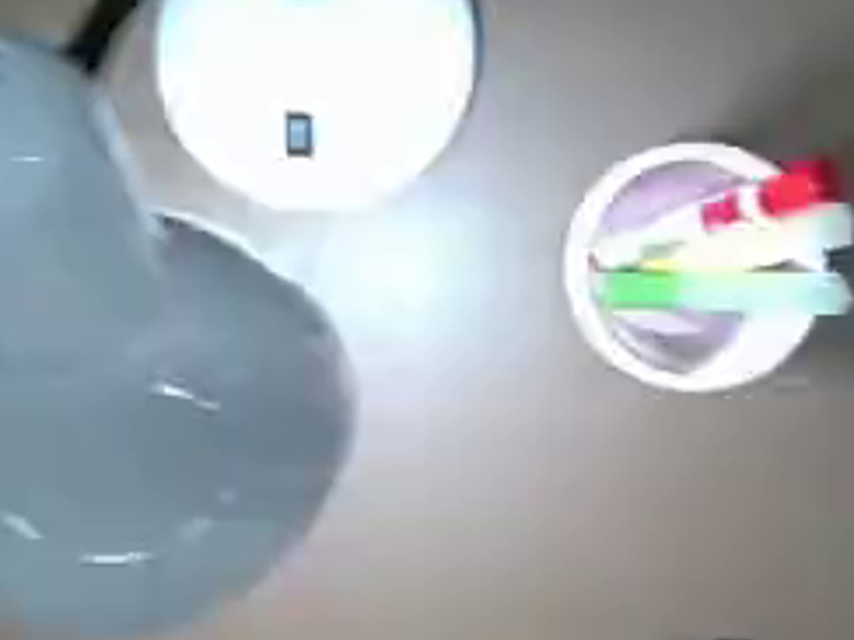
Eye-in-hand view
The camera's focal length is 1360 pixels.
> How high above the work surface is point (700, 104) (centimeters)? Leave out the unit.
0.0
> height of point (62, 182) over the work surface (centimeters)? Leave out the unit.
33.3
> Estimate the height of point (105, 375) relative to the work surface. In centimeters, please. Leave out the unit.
29.8
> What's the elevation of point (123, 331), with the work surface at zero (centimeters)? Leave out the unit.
29.9
